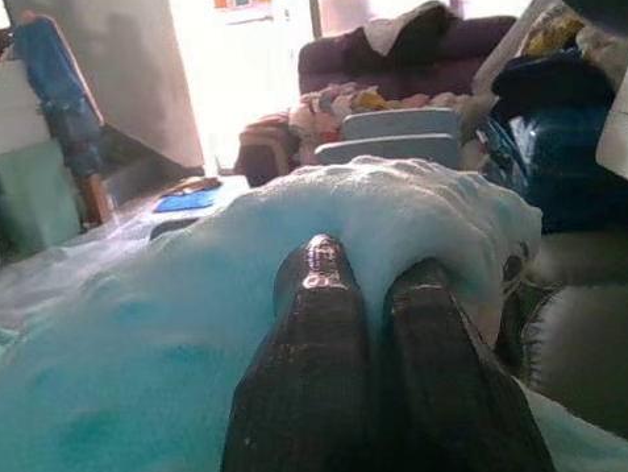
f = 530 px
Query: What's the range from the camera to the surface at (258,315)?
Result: 0.102 m or so.
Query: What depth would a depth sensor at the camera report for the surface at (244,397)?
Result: 0.063 m or so.
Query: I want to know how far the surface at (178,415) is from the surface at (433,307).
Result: About 0.043 m, straight-line.
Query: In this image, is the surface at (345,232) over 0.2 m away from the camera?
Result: no
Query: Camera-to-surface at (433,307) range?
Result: 0.071 m from the camera.
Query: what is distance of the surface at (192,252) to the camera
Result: I'd say 0.127 m.
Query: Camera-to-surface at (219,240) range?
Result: Around 0.127 m.
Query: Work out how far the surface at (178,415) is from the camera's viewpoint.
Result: Approximately 0.083 m.
